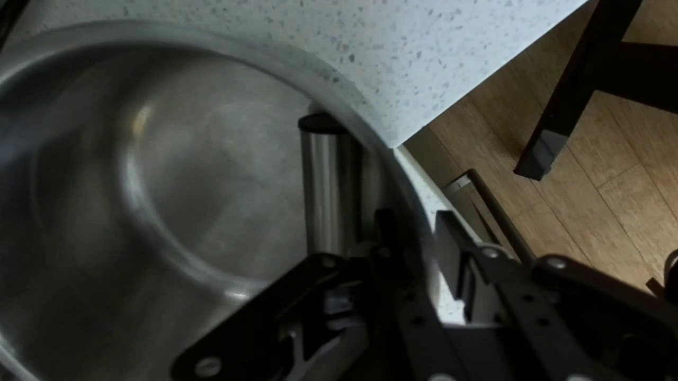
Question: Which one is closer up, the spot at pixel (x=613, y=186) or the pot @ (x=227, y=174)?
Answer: The pot @ (x=227, y=174).

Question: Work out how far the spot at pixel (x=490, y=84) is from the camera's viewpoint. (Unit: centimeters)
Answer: ~104.2 centimeters.

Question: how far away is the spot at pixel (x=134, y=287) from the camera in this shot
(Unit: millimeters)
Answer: ~223 millimeters.

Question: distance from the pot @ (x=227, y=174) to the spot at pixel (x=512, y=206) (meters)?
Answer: ~1.111 meters.

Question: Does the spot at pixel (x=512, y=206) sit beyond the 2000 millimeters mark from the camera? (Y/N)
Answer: N.

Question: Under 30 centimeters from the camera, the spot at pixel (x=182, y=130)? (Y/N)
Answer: Y.

